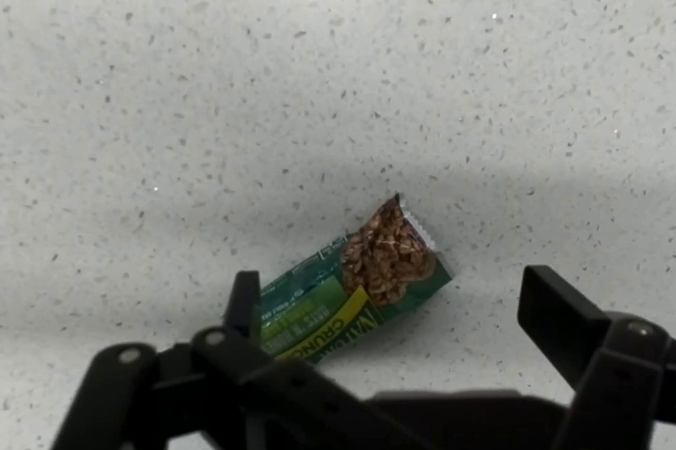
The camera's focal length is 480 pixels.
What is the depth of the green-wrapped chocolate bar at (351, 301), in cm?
20.6
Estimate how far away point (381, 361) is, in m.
0.240
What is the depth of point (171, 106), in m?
0.189
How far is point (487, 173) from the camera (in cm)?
21.7
